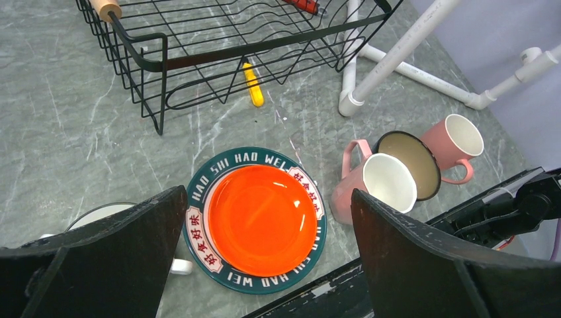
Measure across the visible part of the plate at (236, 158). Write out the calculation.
Actual size ≈ 19.8 cm
Endpoints: (248, 293), (263, 148)
Size in the image = √((263 − 248)² + (293 − 148)²) = 146 px
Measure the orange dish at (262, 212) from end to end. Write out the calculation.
Actual size ≈ 15.0 cm
Endpoints: (262, 165), (262, 276)
Size in the image = 276 − 165 = 111 px
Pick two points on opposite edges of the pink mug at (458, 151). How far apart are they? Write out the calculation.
Actual size ≈ 10.5 cm
Endpoints: (441, 120), (472, 177)
Size in the image = √((472 − 441)² + (177 − 120)²) = 65 px
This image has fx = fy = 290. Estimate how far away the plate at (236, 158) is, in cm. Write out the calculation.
Distance = focal length × actual size / size in the image = 290 × 19.8 / 146 = 39.3 cm
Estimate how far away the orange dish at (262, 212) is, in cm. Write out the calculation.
Distance = focal length × actual size / size in the image = 290 × 15.0 / 111 = 39.2 cm
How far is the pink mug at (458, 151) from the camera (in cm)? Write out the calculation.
Distance = focal length × actual size / size in the image = 290 × 10.5 / 65 = 46.8 cm
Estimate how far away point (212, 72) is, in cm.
49.1
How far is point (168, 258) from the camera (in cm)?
12.5
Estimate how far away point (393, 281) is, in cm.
9.2
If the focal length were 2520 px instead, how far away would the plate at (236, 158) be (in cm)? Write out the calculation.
Distance = focal length × actual size / size in the image = 2520 × 19.8 / 146 = 341.8 cm
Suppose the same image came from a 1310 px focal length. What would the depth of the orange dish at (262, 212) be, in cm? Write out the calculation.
Distance = focal length × actual size / size in the image = 1310 × 15.0 / 111 = 177.0 cm
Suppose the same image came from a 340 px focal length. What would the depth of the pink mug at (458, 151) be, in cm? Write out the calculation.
Distance = focal length × actual size / size in the image = 340 × 10.5 / 65 = 54.9 cm
